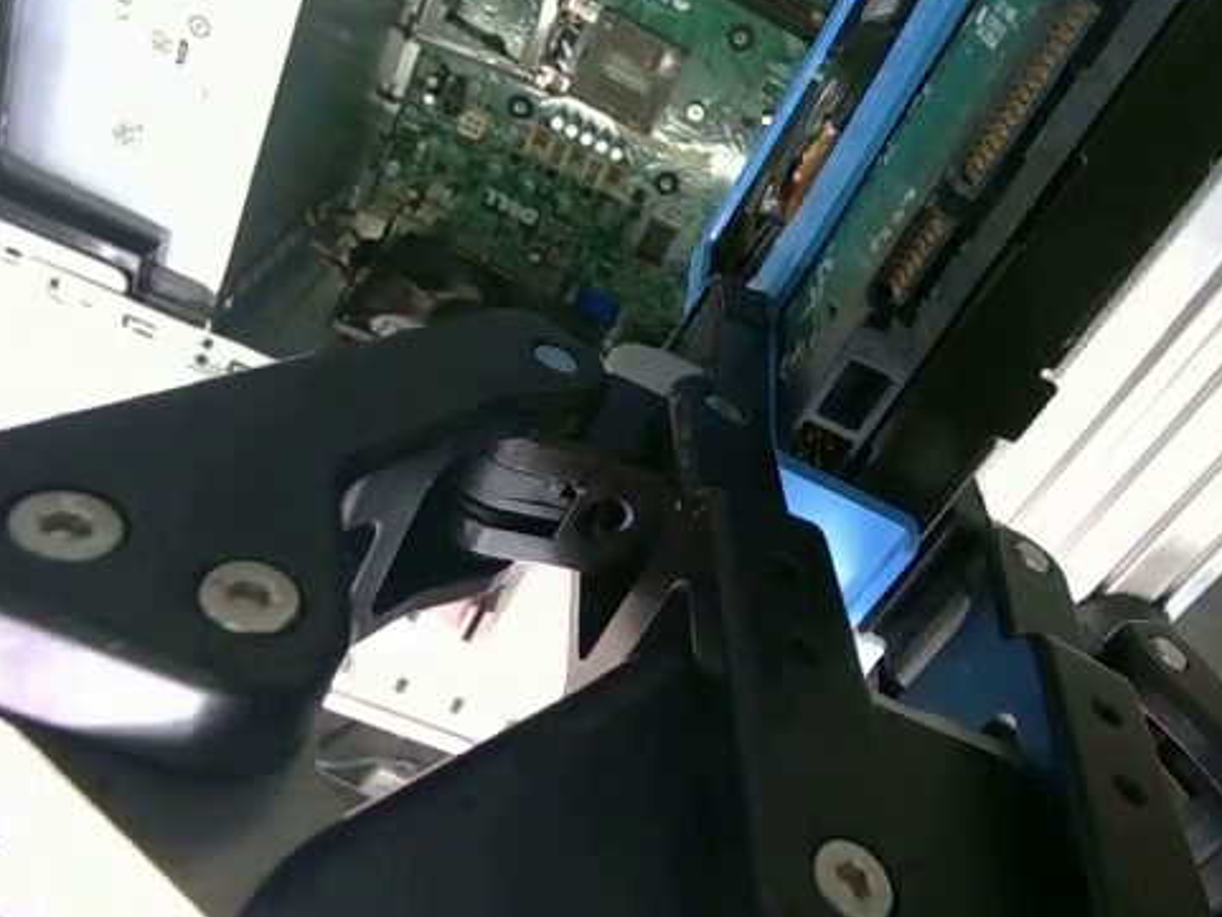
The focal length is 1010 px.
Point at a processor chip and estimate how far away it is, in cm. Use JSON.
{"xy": [628, 67], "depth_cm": 44.8}
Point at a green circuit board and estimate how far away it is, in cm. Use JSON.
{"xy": [585, 189], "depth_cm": 48.0}
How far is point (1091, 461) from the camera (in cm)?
58.3
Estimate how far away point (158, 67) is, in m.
0.32
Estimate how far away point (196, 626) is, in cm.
6.3
